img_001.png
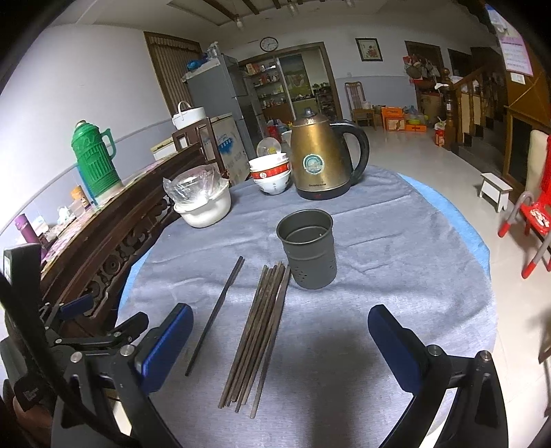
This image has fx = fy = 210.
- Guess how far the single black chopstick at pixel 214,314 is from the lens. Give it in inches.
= 13
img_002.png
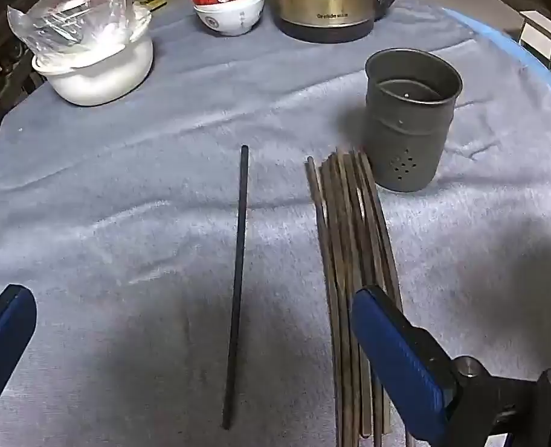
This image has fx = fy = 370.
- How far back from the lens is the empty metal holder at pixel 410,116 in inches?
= 10
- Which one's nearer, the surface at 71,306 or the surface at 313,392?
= surface at 313,392
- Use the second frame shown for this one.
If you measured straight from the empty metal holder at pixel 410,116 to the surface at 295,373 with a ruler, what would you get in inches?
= 8
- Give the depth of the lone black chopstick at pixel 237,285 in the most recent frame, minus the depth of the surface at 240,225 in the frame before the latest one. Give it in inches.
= -10
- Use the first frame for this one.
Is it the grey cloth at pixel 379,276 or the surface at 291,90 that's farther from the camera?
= surface at 291,90
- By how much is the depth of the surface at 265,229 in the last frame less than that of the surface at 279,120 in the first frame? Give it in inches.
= 135
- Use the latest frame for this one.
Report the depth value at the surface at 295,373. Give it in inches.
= 10
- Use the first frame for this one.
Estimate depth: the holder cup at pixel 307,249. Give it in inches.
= 11
